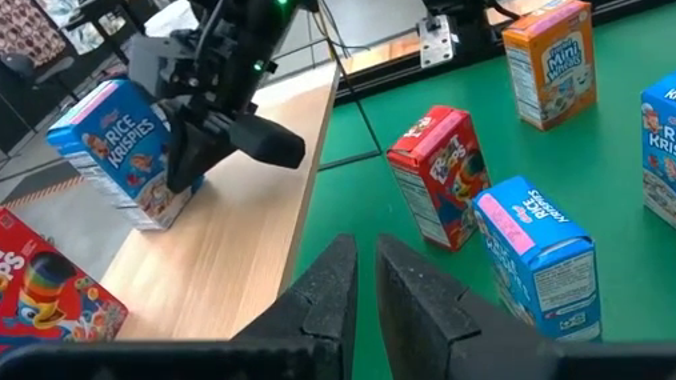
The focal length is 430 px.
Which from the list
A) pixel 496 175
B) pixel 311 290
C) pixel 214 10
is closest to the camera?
pixel 311 290

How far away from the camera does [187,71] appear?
1.018ft

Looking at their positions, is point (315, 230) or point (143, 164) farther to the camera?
point (315, 230)

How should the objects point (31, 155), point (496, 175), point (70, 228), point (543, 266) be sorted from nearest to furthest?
1. point (543, 266)
2. point (496, 175)
3. point (70, 228)
4. point (31, 155)

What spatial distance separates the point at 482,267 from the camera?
1.336 feet

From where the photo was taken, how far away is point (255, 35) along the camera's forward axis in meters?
0.346

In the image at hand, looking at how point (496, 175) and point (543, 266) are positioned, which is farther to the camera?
point (496, 175)

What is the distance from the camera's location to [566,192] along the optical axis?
42.8 centimetres

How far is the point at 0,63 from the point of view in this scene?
168.05 inches

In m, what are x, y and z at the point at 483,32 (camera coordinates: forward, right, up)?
(0.632, 0.214, 0.232)

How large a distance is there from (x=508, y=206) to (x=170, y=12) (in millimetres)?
3780

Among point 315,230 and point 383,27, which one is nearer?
point 315,230

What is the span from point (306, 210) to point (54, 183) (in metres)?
3.935

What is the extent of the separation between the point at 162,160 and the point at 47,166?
4306 millimetres

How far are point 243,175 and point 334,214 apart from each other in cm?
16.9

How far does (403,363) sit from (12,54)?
5540mm

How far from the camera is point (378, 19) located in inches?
127.81

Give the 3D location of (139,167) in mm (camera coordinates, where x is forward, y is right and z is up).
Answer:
(369, -172, 20)

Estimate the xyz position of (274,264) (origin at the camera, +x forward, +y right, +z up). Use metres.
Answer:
(0.305, -0.045, -0.052)

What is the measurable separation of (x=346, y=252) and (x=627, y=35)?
24.91 inches

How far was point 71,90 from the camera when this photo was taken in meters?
4.590

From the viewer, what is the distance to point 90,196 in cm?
301.7

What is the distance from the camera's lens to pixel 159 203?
0.384m
